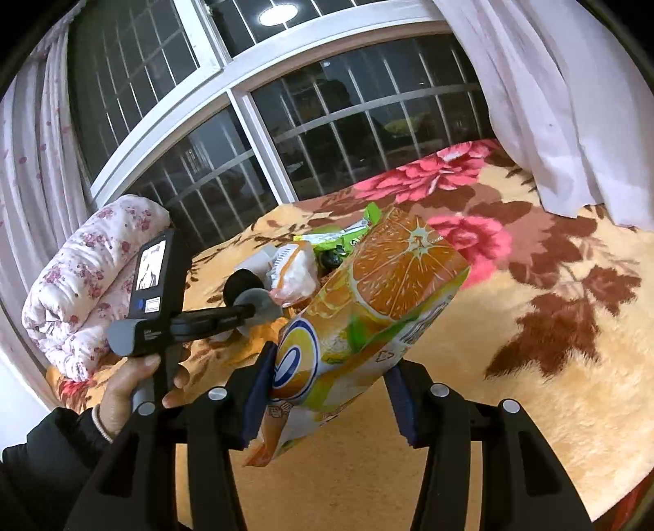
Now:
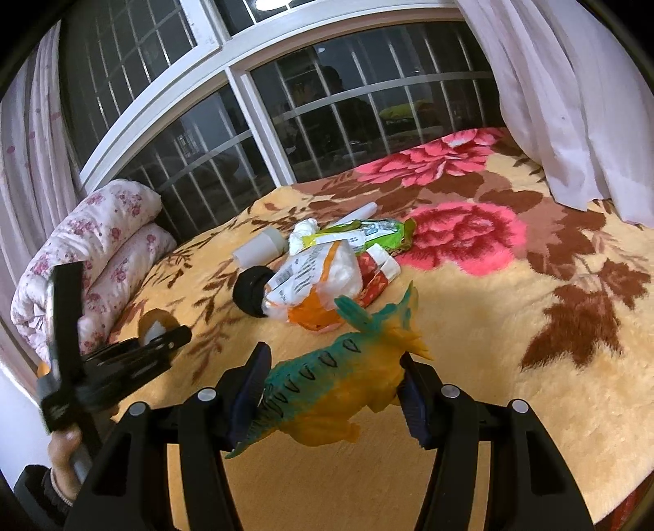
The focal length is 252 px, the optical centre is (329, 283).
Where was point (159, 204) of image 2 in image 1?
[167, 220]
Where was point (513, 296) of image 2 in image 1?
[489, 307]
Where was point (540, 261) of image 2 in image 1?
[523, 271]
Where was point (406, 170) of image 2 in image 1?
[401, 186]
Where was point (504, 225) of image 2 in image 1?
[489, 237]
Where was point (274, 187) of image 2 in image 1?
[276, 204]
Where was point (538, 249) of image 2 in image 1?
[521, 259]
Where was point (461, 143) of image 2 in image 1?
[455, 157]
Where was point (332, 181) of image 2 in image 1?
[331, 198]
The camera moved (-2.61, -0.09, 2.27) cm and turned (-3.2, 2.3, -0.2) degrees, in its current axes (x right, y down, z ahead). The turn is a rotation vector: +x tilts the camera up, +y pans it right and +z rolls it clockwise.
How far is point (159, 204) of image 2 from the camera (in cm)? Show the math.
Match in image 1: (167, 220)
Lens distortion: too large to triangulate
Estimated depth ≈ 66.8 cm
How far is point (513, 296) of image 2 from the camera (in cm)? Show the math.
Match in image 1: (489, 307)
Lens distortion: too large to triangulate
Estimated depth ≈ 18.6 cm
